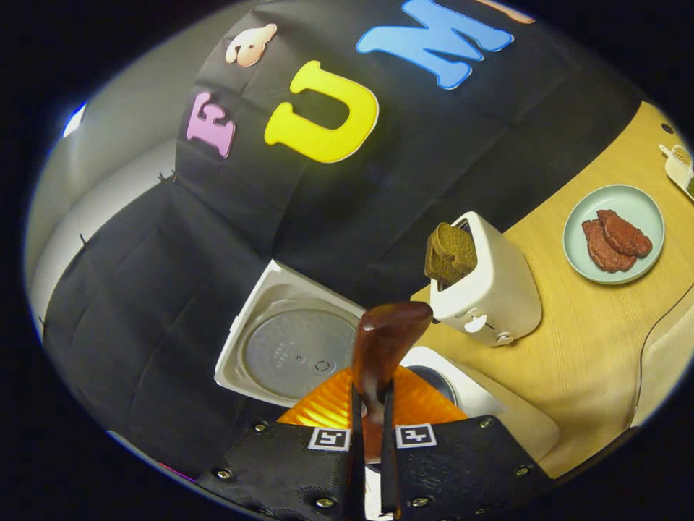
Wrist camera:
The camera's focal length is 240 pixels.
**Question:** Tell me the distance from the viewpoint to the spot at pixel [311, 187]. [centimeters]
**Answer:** 63.8 centimeters

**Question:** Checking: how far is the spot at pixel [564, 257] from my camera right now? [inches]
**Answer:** 11.2 inches

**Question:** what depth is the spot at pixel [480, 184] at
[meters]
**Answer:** 0.475 meters

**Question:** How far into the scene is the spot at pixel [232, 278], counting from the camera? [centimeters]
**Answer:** 96.5 centimeters

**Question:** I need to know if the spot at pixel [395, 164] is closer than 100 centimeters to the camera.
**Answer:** yes

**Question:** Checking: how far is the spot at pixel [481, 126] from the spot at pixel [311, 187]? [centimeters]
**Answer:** 49.2 centimeters

